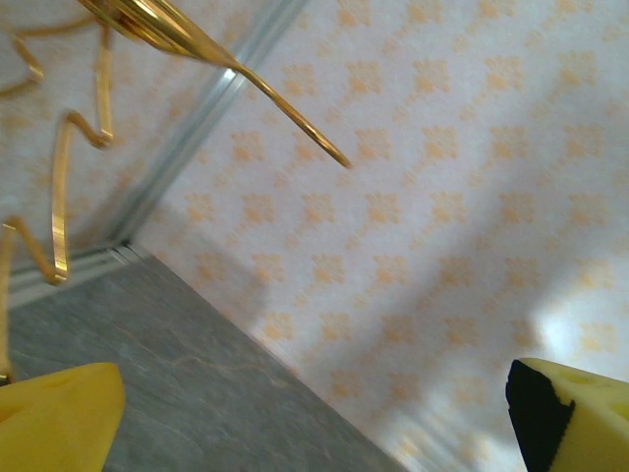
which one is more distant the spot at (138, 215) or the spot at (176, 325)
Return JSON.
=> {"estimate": "spot at (138, 215)"}
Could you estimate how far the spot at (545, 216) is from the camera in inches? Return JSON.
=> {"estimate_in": 21.4}
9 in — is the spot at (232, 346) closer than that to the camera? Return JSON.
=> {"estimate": false}
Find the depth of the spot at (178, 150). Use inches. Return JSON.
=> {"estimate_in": 22.7}
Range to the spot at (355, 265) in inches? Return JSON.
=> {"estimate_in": 23.3}
